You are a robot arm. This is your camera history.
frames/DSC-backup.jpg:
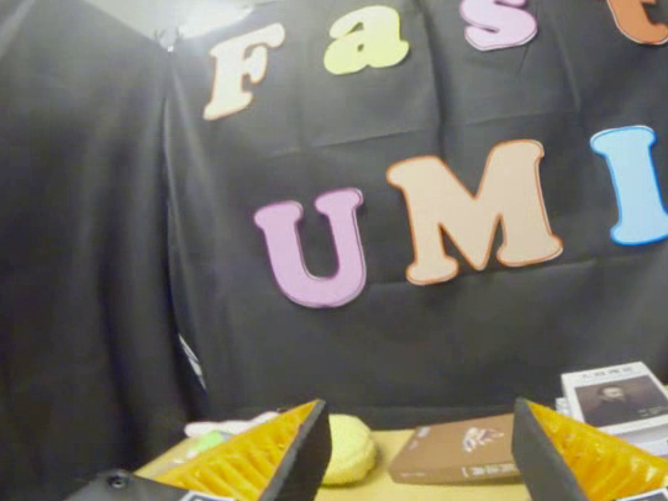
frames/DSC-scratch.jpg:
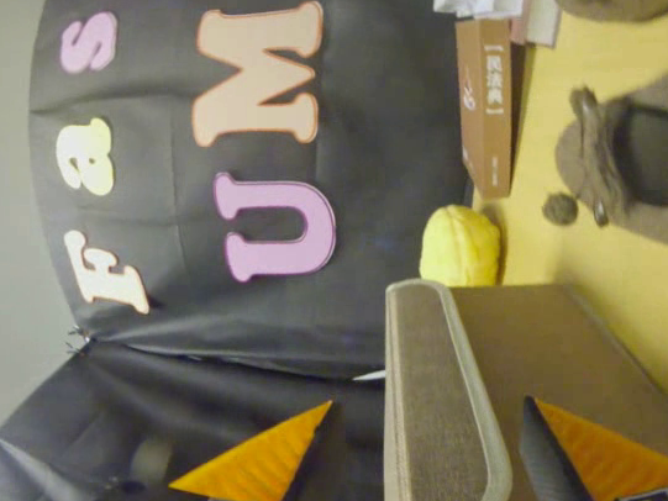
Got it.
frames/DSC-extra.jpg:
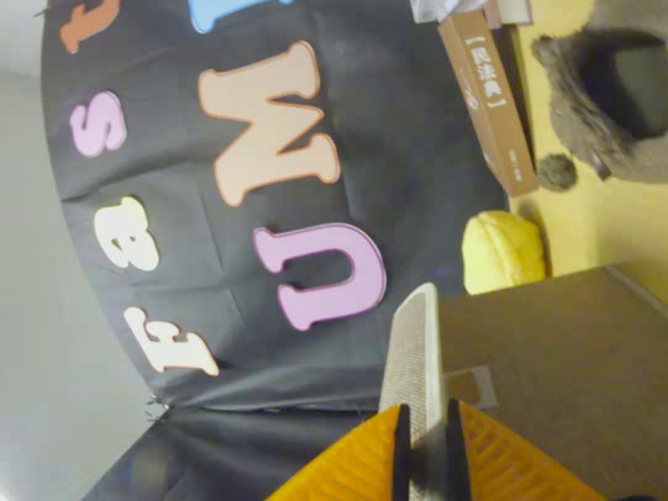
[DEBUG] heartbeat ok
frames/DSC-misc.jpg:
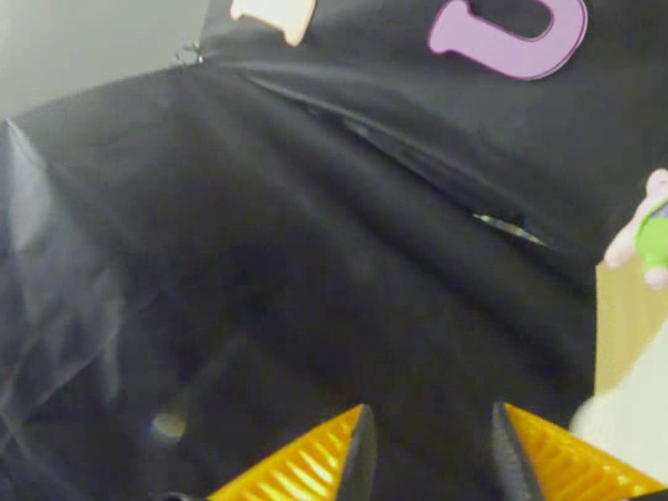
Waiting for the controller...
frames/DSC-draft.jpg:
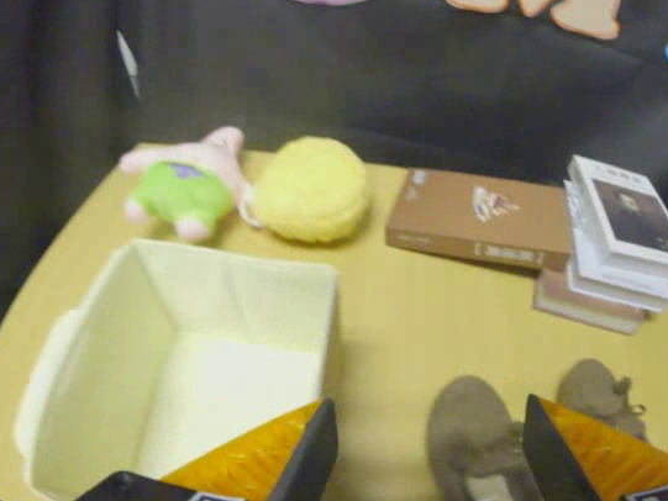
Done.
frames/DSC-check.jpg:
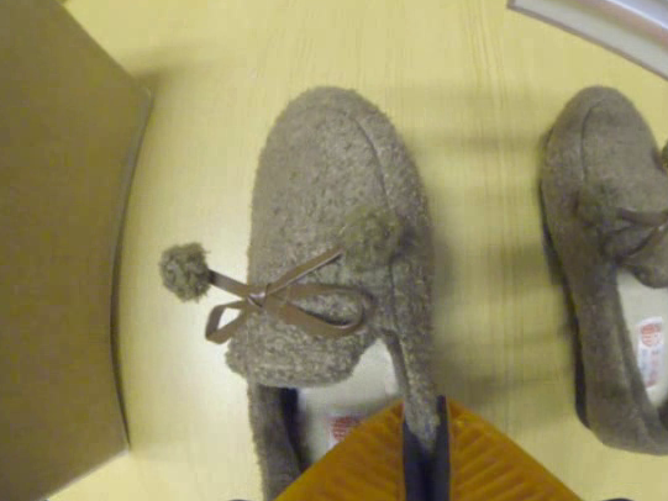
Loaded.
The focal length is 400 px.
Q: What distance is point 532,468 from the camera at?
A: It's roughly 0.082 meters from the lens.
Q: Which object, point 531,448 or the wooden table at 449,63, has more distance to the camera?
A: The wooden table at 449,63 is the more distant one.
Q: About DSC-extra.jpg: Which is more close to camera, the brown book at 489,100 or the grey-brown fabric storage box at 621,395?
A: The closer one is the grey-brown fabric storage box.
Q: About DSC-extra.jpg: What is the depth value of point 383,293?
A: Depth: 1.024 meters.
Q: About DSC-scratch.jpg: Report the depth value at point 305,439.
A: That's 0.114 meters.
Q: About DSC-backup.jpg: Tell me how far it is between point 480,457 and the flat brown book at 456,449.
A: About 0.058 meters, straight-line.
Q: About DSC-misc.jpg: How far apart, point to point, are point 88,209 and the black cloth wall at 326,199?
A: roughly 0.501 meters
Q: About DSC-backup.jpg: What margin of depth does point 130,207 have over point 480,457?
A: Just about 0.555 meters.
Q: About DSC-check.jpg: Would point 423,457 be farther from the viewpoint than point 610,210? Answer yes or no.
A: no
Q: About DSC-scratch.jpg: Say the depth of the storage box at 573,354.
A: Depth: 0.227 meters.
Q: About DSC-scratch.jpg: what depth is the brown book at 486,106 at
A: 0.458 meters from the camera.
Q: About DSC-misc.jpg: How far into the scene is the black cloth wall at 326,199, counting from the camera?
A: Approximately 0.837 meters.
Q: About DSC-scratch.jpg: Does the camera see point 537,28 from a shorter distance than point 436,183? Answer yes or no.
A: yes
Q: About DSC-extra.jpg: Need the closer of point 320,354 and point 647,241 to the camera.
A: Point 647,241.
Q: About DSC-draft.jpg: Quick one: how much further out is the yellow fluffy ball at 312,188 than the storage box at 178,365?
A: Looks like 0.115 meters.
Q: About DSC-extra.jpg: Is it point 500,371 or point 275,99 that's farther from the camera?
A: Point 275,99 is farther.
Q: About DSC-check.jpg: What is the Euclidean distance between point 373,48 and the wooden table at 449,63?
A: Just about 0.054 meters.
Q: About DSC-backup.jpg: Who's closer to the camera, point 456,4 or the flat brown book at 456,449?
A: I'd say the flat brown book at 456,449.
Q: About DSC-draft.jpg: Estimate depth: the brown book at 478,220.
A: It's roughly 0.556 meters from the lens.
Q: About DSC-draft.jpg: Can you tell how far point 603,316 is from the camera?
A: The camera is 0.464 meters from point 603,316.
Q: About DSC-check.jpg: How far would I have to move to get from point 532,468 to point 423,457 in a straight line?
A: That's roughly 0.033 meters.
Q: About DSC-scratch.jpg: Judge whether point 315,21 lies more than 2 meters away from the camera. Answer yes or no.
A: no
